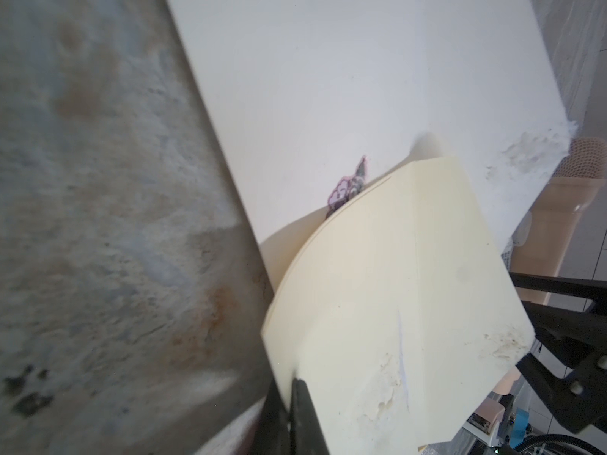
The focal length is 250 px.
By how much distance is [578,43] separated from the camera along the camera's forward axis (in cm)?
29.0

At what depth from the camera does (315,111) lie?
0.271 feet

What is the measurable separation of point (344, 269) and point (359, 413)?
0.080m

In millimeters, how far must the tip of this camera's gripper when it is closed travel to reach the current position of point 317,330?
25

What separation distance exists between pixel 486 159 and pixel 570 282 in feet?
0.364

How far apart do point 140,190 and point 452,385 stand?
201mm

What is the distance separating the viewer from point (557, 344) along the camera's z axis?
0.664 feet

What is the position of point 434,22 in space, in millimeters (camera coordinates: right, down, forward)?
(52, -76, 111)

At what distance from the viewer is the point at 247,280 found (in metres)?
0.081

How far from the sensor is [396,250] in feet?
0.418

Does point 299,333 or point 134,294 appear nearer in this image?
point 134,294

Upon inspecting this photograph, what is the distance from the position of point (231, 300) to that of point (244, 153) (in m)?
0.042

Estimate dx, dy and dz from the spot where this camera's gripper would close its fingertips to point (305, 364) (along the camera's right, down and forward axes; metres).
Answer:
(0.010, -0.006, 0.008)

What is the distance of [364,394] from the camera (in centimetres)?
13.1

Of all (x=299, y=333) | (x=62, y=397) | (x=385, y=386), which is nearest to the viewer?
(x=62, y=397)

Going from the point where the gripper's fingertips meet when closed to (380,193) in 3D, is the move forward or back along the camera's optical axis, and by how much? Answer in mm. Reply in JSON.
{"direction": "forward", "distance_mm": 20}

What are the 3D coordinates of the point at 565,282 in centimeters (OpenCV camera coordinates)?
(18.5, 3.7, 19.7)

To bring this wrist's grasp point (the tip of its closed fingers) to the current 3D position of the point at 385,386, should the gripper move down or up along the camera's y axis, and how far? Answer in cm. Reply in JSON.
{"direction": "down", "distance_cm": 2.8}

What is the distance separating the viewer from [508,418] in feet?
1.139

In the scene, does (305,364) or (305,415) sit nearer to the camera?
(305,415)

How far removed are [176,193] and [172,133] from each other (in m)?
0.013

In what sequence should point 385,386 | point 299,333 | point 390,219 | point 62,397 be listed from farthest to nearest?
point 385,386 > point 390,219 > point 299,333 > point 62,397

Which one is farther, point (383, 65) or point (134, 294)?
point (383, 65)

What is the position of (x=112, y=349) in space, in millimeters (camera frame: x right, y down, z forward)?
(-48, 29, 59)

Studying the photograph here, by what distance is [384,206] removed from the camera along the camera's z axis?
4.48 inches

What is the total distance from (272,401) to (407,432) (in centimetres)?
14.9

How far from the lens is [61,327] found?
0.170 feet
